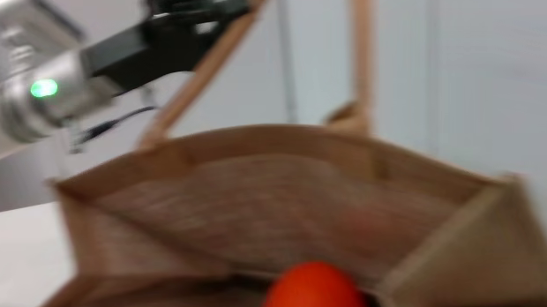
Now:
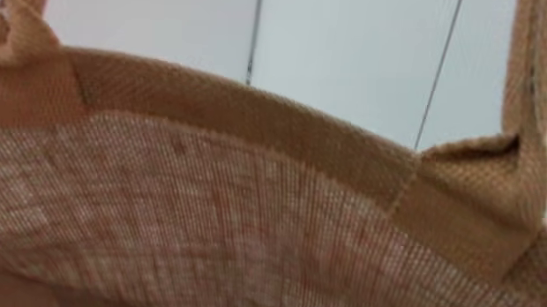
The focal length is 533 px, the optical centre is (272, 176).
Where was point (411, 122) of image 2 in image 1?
[427, 118]
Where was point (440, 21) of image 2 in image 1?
[430, 37]
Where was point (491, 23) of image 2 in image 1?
[465, 30]
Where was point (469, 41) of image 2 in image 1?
[453, 46]
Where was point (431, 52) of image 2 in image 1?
[429, 61]
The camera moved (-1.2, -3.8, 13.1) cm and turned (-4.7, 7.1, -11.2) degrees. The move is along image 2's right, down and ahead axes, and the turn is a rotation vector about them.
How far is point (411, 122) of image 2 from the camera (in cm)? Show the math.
Match in image 1: (427, 118)
Lens distortion: small
Without the rotation = (427, 118) rotated by (4.7, -7.1, 11.2) degrees = (371, 100)
Parallax in x = 371 − 411 = -40 px
Pixels from centre = 371 − 272 = 99 px
Depth = (focal length × move right − pixels from centre × move ahead) / parallax = (533 × (-1.2) − 99 × 13.1) / (-40) = (-639.6 − 1296.9) / (-40) = -1936.5 / (-40) = 48.4 cm
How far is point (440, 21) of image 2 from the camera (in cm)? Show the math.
Match in image 1: (430, 37)
Lens distortion: small
Without the rotation = (430, 37) rotated by (4.7, -7.1, 11.2) degrees = (391, 22)
Parallax in x = 391 − 440 = -49 px
Pixels from centre = 391 − 272 = 119 px
Depth = (focal length × move right − pixels from centre × move ahead) / parallax = (533 × (-1.2) − 119 × 13.1) / (-49) = (-639.6 − 1558.9) / (-49) = -2198.5 / (-49) = 44.9 cm
